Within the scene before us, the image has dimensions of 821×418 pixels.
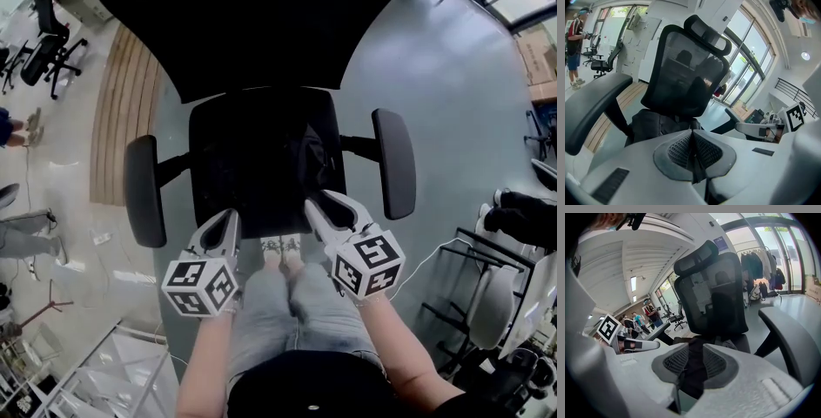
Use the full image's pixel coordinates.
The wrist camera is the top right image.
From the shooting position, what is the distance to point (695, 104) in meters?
0.52

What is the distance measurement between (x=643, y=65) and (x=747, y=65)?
383.4cm

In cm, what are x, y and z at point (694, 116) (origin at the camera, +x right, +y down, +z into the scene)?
(1.2, 12.6, 59.5)

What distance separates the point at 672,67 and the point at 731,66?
2.76 meters

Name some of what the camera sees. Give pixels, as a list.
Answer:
- bag (653,124)

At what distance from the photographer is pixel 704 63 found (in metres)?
0.40

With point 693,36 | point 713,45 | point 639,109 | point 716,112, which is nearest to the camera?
point 693,36

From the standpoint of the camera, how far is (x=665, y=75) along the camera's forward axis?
0.36 metres

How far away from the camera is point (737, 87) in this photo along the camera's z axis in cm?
281.0

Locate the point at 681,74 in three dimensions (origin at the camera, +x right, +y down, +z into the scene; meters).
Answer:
(-0.069, -0.175, 0.391)

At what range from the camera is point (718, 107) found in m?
2.65

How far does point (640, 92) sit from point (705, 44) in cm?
148.6

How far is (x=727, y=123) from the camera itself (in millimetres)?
388

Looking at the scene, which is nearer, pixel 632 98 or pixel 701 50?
pixel 701 50

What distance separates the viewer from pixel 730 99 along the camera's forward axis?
3134mm

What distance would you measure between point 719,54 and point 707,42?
0.12 metres

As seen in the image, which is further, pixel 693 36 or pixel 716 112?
pixel 716 112

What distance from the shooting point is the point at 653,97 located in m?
0.40
